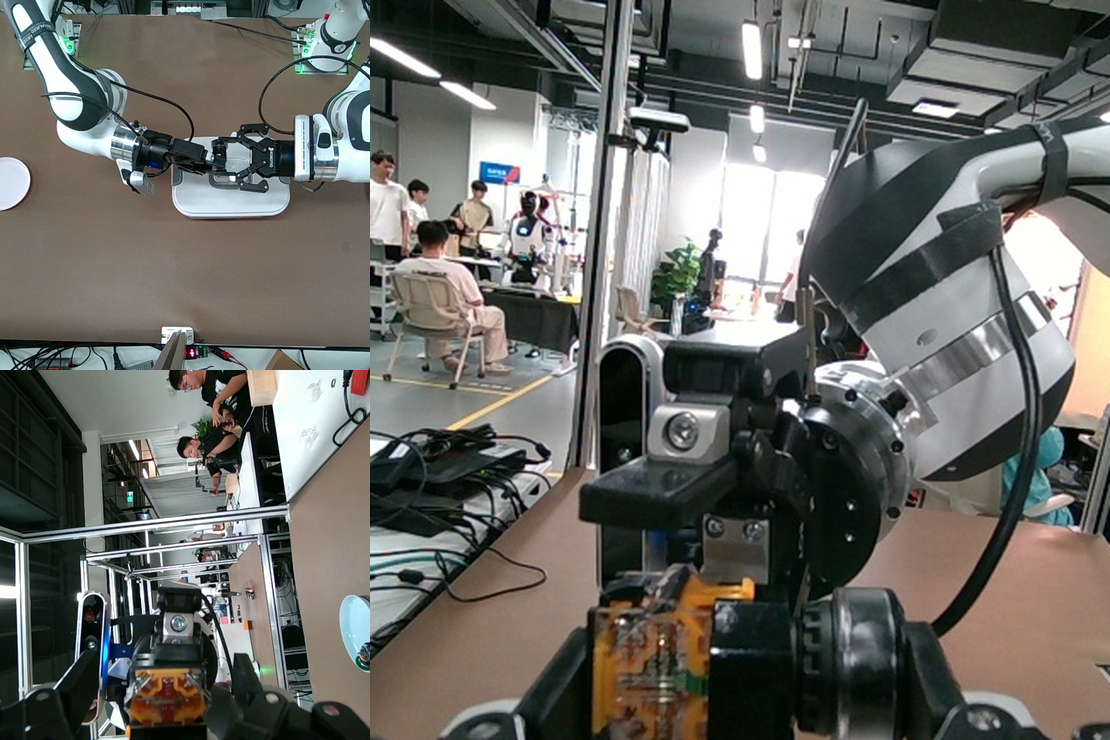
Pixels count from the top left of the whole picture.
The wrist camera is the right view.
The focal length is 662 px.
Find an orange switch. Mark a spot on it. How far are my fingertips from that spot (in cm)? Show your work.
Where the fingertips would meet: at (754, 651), depth: about 16.4 cm
Orange switch: at (654, 667), depth: about 13.0 cm
Ahead = object depth - fingertip depth = 13.0 - 16.4 = -3.4 cm
Right of the fingertips: about -1.7 cm
Down from the fingertips: about -1.0 cm
Straight-line distance = sqrt(ahead^2 + right^2 + down^2) = sqrt((-3.4)^2 + (-1.7)^2 + (-1.0)^2) = 3.9 cm
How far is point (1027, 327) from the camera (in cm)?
35.3
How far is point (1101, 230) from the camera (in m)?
0.443
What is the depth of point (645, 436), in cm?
30.6
